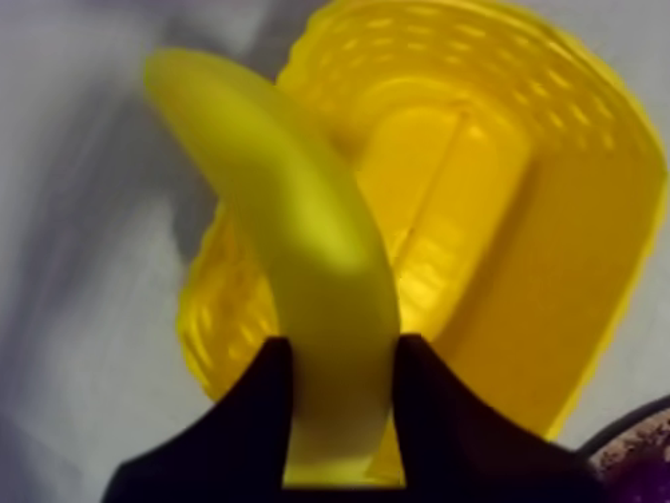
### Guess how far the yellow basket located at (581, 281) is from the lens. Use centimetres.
around 24.4 centimetres

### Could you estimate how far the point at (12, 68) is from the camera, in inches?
around 12.5 inches

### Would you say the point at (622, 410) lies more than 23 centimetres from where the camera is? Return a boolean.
true

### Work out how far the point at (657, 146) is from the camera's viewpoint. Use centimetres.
around 20.5 centimetres

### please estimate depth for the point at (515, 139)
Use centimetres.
around 30.8 centimetres

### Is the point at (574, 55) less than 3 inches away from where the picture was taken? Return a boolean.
false

